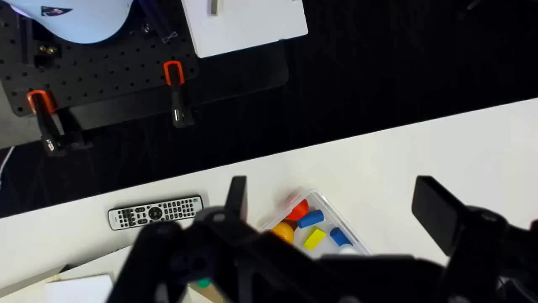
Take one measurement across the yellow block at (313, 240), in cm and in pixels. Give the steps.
Actual span ≈ 6.0 cm
Edges: (308, 249), (320, 229)
Span in pixels = sqrt((320 - 308)^2 + (249 - 229)^2) = 23 px
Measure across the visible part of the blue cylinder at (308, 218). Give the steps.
Actual span ≈ 6.6 cm
Edges: (297, 223), (322, 214)
Span in pixels = sqrt((322 - 297)^2 + (223 - 214)^2) = 27 px
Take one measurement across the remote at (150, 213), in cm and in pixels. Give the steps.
Actual span ≈ 21.0 cm
Edges: (108, 220), (202, 205)
Span in pixels = sqrt((202 - 108)^2 + (220 - 205)^2) = 95 px
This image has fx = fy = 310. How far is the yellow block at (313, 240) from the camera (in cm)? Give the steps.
Distance from the camera = focal length * actual span / span in pixels = 310 * 6.0 / 23 = 80.9 cm
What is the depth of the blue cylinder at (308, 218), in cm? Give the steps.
Distance from the camera = focal length * actual span / span in pixels = 310 * 6.6 / 27 = 75.8 cm
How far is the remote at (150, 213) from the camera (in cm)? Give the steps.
Distance from the camera = focal length * actual span / span in pixels = 310 * 21.0 / 95 = 68.5 cm
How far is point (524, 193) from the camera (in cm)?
86.9
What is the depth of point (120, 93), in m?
0.524
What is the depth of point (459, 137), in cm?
81.1
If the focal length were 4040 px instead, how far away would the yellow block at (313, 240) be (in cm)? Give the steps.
Distance from the camera = focal length * actual span / span in pixels = 4040 * 6.0 / 23 = 1053.9 cm
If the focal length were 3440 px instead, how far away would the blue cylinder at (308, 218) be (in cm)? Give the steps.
Distance from the camera = focal length * actual span / span in pixels = 3440 * 6.6 / 27 = 840.9 cm
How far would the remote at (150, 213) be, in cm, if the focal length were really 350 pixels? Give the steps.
Distance from the camera = focal length * actual span / span in pixels = 350 * 21.0 / 95 = 77.4 cm
